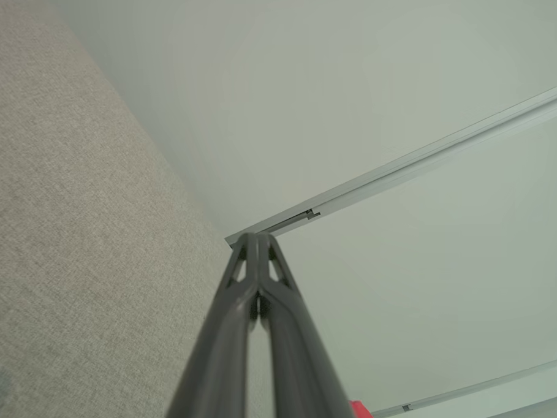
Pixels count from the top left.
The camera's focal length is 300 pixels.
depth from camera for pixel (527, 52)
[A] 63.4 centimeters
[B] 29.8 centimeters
A
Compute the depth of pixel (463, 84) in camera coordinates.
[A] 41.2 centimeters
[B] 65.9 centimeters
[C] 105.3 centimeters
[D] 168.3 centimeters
B
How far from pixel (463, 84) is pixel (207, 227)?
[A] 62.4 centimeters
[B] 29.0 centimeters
A
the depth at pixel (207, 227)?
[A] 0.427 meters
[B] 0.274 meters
A
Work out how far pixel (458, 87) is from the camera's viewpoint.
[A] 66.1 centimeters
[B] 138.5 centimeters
A
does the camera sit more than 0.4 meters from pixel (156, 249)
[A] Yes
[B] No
B
